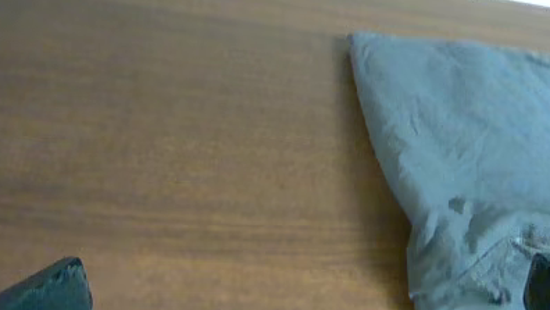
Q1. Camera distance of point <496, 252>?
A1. Approximately 286 millimeters.

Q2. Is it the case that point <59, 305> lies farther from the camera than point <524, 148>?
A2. No.

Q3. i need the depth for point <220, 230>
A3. Approximately 336 millimeters.

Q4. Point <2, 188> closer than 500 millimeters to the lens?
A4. Yes.

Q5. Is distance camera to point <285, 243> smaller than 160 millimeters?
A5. No.

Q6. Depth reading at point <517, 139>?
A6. Approximately 373 millimeters.

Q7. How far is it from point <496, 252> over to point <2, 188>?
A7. Approximately 342 millimeters.

